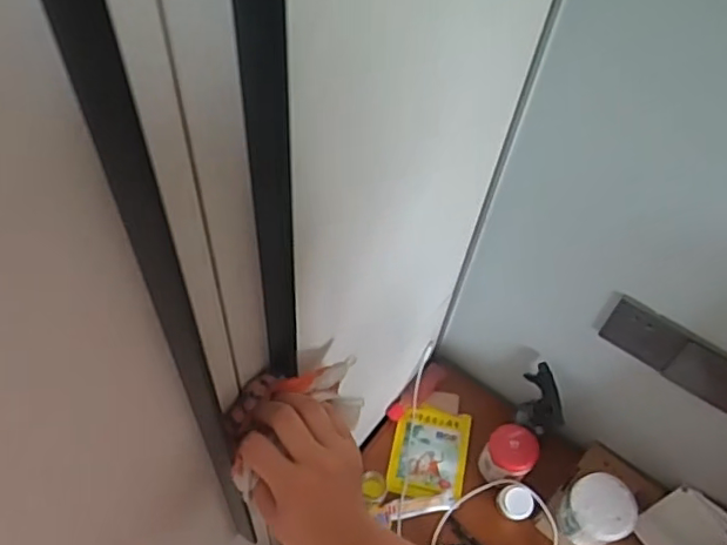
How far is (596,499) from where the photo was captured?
861mm

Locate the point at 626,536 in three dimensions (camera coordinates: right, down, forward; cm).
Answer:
(34.3, 34.5, 86.2)

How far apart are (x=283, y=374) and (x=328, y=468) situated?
0.075 m

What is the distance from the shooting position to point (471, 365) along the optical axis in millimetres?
1042

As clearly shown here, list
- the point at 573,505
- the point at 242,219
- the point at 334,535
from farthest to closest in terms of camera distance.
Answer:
the point at 573,505 → the point at 334,535 → the point at 242,219

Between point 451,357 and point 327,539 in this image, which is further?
point 451,357

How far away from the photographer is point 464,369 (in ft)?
3.484

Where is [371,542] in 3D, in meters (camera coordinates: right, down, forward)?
(0.006, 0.190, 0.460)

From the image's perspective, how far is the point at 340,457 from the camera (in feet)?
1.512

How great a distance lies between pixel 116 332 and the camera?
1.317 ft

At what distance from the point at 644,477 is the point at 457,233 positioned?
0.472m

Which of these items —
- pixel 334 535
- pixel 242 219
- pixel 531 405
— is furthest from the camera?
pixel 531 405

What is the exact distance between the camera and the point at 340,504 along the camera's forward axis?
0.457 metres

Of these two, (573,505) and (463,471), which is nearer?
(573,505)

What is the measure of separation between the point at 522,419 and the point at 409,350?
201mm

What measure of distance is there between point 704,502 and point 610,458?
0.417 ft

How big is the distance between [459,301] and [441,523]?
318 mm

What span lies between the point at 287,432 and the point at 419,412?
612 millimetres

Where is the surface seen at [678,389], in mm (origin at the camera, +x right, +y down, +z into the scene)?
(377, 141, 798)

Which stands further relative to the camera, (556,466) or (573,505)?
(556,466)

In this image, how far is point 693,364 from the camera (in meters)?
0.750

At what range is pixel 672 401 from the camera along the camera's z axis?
824 millimetres

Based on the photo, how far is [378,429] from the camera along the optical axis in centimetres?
102.8
